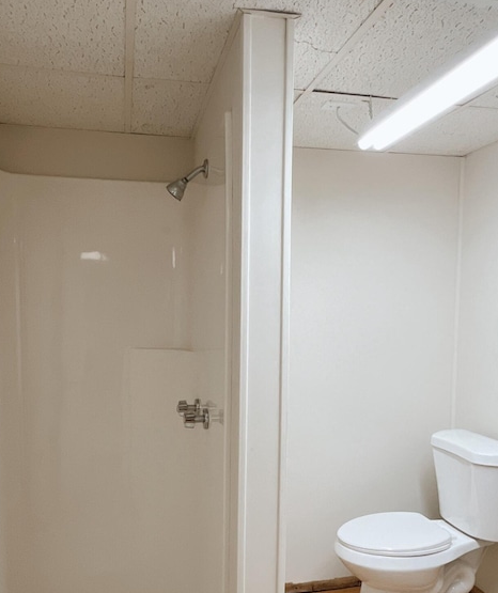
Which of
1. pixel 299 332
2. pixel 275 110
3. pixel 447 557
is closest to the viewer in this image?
pixel 275 110

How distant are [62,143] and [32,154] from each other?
0.14 meters

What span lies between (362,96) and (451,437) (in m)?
1.59

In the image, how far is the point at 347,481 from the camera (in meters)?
2.68

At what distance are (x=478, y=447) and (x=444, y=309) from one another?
0.73 meters

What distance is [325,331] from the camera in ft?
8.68

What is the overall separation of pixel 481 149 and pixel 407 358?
110cm

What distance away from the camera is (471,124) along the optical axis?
2.29 meters

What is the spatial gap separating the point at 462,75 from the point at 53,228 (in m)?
1.74

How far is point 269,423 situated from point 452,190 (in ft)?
6.36

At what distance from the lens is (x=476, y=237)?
268 centimetres

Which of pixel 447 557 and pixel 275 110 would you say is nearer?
pixel 275 110

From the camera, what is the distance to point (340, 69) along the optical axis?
1738 mm

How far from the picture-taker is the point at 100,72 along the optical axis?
1744 millimetres

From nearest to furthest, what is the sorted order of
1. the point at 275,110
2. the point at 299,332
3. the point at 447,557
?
1. the point at 275,110
2. the point at 447,557
3. the point at 299,332

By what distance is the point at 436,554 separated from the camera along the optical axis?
7.12 feet

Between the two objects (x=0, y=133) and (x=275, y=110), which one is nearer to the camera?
(x=275, y=110)

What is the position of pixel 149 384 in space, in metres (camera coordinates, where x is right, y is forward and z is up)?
(-0.46, 2.43, -0.41)

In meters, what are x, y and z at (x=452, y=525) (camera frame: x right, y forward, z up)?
(0.92, 2.42, -1.04)

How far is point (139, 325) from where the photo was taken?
8.00ft

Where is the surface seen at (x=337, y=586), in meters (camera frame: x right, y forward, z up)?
(0.44, 2.67, -1.46)

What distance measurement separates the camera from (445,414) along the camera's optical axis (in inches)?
110
